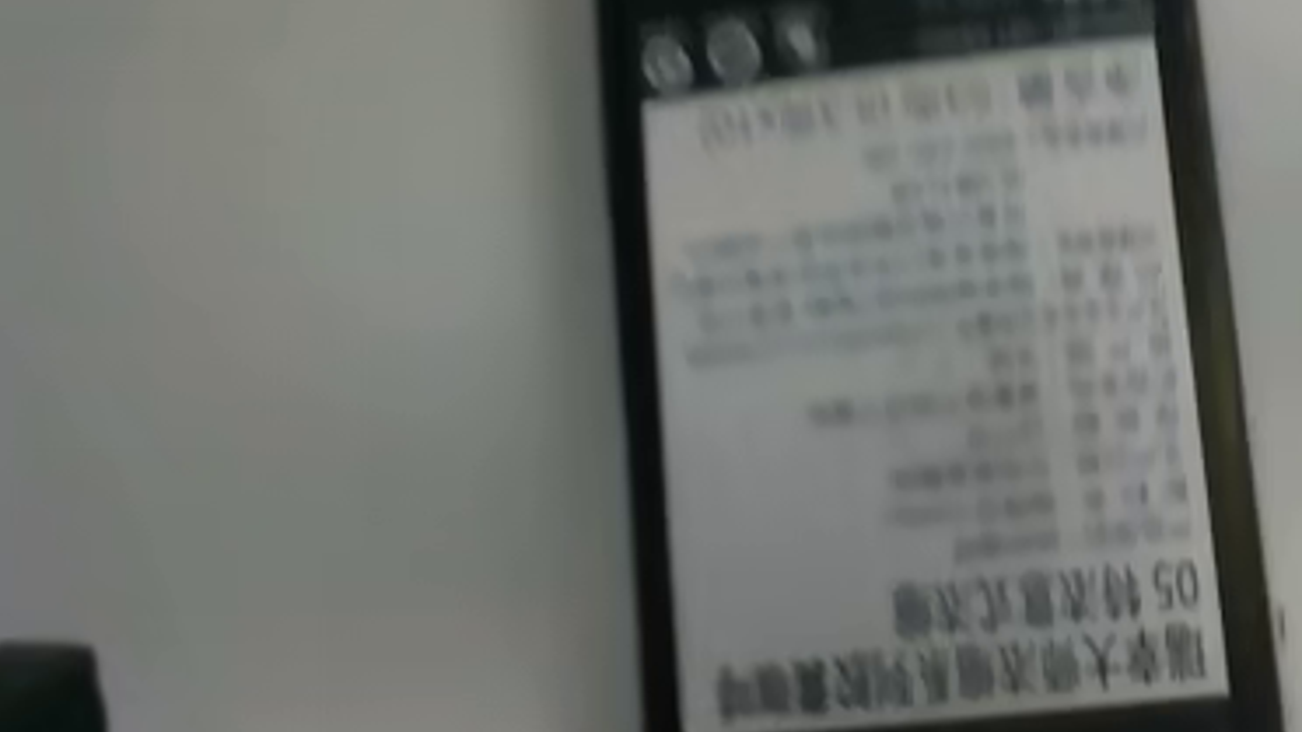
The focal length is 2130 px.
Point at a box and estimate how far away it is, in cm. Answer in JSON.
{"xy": [929, 450], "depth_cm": 21.7}
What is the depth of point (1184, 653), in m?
0.211
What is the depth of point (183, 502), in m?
0.263
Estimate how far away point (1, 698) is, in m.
0.109
